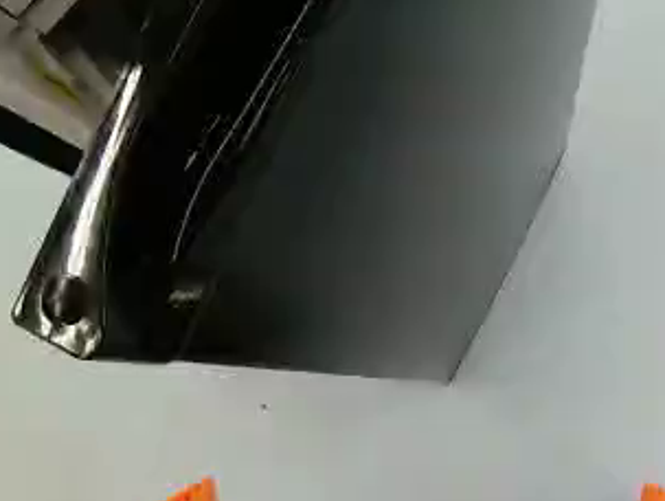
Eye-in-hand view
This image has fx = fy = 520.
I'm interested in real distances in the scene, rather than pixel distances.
- Based on this photo, what's the distance between the spot at pixel (352, 488) and the spot at pixel (558, 493)?
- 14.1 in
- Which of these is closer to the viewer: the spot at pixel (121, 194) or the spot at pixel (161, 390)?
- The spot at pixel (121, 194)
- Depth of the spot at pixel (352, 488) from the viewer?
- 33.7 in
- camera to the spot at pixel (62, 431) distance pls
- 41.5 in
- Which is farther from the spot the photo was taken from, the spot at pixel (253, 493) or the spot at pixel (558, 493)?
- The spot at pixel (253, 493)
- Estimate, in the real 3D scene, the distance from the spot at pixel (71, 488) to the spot at pixel (121, 194).
- 40.5 in
- Need depth of the spot at pixel (71, 488) from the camera.
- 40.1 in
